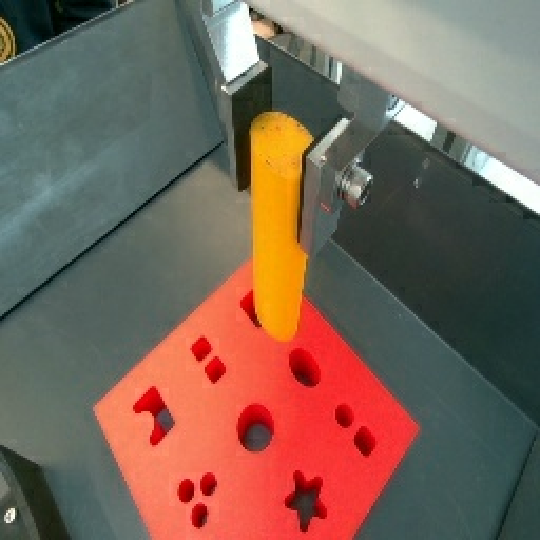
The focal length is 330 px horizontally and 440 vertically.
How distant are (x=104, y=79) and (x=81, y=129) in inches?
2.74

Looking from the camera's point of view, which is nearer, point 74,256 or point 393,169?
point 393,169

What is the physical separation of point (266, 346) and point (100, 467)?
20.2 centimetres

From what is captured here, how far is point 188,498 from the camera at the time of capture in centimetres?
30.7

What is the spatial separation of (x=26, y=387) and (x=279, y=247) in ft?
1.28

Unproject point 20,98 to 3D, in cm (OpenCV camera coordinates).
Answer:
(-33.1, -17.5, 44.2)

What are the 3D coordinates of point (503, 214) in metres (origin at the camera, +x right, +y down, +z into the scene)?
(0.235, -0.041, 0.320)

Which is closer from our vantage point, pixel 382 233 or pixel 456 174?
pixel 456 174

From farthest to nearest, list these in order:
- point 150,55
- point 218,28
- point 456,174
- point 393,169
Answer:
point 150,55
point 393,169
point 456,174
point 218,28

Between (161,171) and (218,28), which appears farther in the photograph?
(161,171)

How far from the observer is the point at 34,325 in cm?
42.6

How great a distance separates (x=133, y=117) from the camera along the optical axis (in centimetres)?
51.3

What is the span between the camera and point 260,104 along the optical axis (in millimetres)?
138

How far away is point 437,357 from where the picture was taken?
397mm

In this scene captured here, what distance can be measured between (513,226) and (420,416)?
0.18 m

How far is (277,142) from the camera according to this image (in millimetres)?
131

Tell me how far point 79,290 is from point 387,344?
41.2 centimetres

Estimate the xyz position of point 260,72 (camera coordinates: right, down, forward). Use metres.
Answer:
(-0.001, -0.060, 0.132)

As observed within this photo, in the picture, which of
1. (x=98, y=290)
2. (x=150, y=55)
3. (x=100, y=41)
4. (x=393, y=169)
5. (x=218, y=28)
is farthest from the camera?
(x=150, y=55)

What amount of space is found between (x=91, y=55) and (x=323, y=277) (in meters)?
0.42

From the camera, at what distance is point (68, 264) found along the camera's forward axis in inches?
18.51

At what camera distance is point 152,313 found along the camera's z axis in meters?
0.43

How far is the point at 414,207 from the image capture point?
0.38 m
